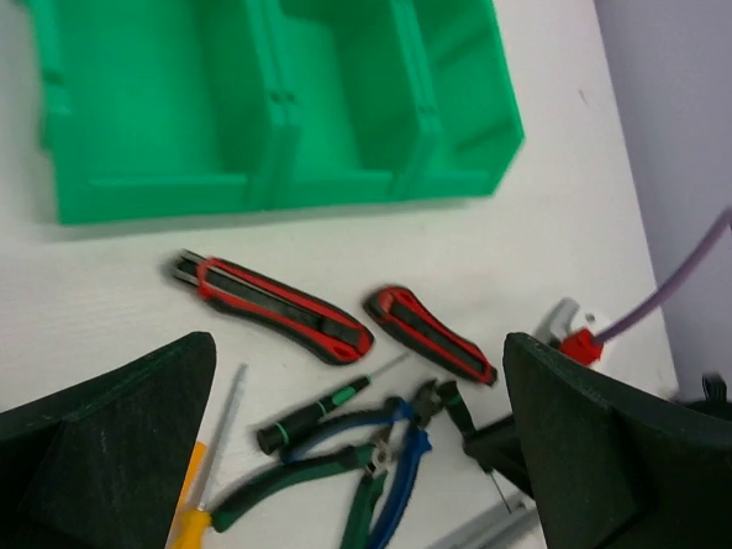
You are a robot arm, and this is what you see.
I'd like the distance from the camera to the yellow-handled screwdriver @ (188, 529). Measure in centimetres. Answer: 27.5 cm
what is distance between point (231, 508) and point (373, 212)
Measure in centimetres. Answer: 24.8 cm
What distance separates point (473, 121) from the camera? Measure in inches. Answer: 18.1 in
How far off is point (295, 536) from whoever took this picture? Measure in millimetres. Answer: 323 mm
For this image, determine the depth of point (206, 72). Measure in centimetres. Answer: 33.9 cm
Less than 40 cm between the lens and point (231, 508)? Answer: yes
